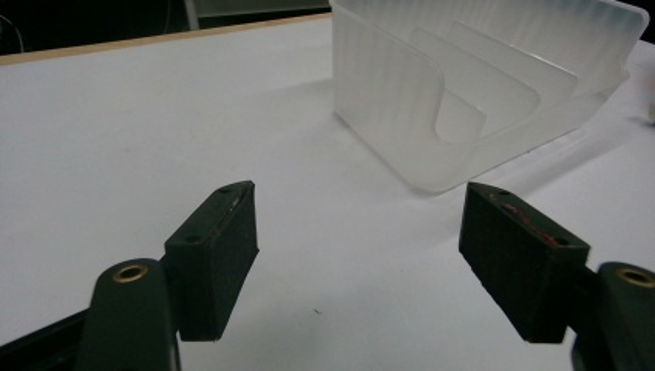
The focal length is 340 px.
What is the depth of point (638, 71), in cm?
41.1
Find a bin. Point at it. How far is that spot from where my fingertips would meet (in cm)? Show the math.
Where the fingertips would meet: pixel (356, 208), depth: about 11.4 cm
Bin: pixel (478, 85), depth: about 26.0 cm
Ahead = object depth - fingertip depth = 26.0 - 11.4 = 14.6 cm
Right of the fingertips: about 10.7 cm
Down from the fingertips: about -8.5 cm
Distance = sqrt(ahead^2 + right^2 + down^2) = sqrt(14.6^2 + 10.7^2 + (-8.5)^2) = 20.0 cm
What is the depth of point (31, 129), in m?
0.26
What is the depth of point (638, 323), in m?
0.05
